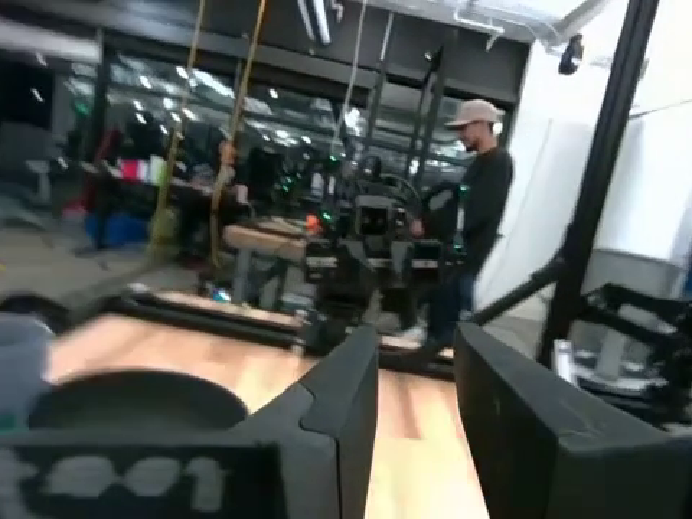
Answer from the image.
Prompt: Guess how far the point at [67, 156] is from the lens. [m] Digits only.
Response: 4.84

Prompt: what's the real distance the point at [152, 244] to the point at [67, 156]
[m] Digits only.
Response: 1.21

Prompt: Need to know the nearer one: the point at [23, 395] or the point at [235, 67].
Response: point at [23, 395]

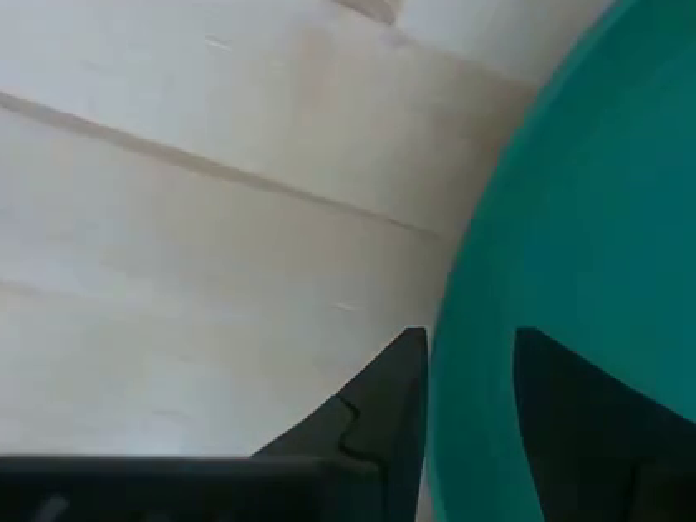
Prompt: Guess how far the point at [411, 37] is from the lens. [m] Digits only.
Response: 0.13

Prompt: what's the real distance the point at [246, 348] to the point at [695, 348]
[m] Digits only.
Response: 0.13

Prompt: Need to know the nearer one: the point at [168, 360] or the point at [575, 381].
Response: point at [575, 381]

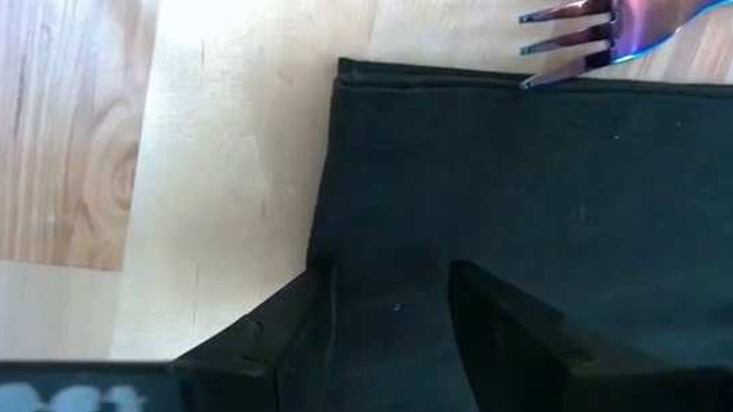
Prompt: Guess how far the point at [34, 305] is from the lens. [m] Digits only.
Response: 0.09

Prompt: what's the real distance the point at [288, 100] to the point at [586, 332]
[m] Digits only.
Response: 0.07

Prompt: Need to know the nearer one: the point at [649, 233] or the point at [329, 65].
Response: point at [329, 65]

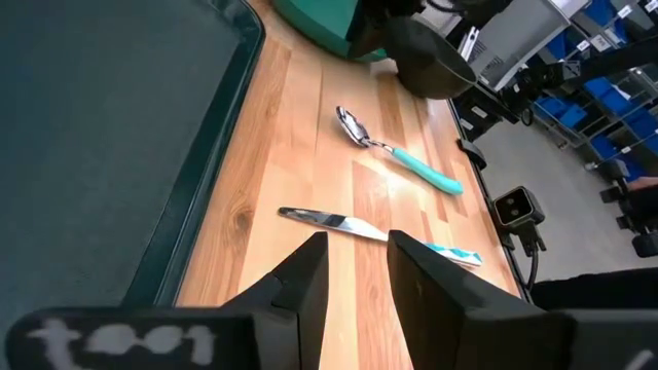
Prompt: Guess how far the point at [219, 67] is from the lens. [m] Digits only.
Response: 0.31

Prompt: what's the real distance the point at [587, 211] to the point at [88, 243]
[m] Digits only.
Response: 4.05

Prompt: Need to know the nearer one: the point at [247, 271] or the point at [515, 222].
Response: point at [247, 271]

